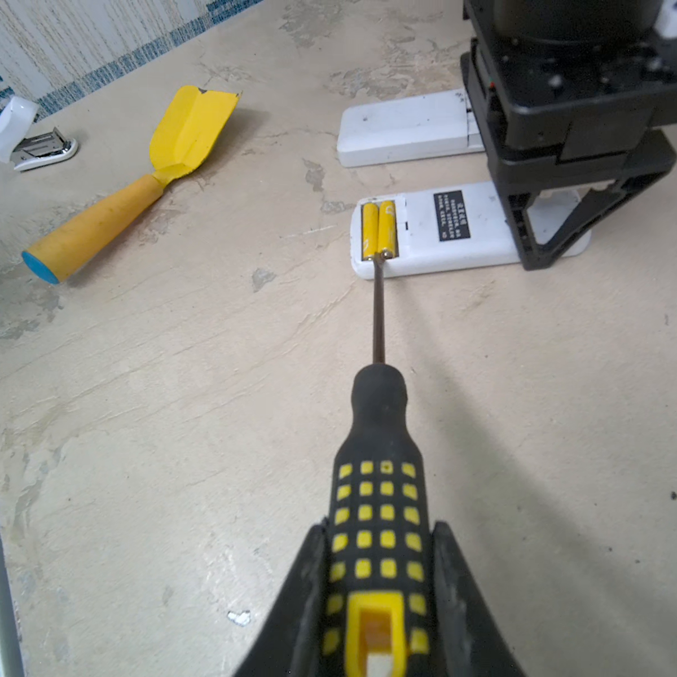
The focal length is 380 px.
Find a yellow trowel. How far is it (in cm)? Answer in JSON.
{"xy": [199, 111], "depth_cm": 33.2}
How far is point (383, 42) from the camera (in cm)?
37.4
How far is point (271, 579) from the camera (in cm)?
16.0
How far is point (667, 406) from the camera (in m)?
0.169
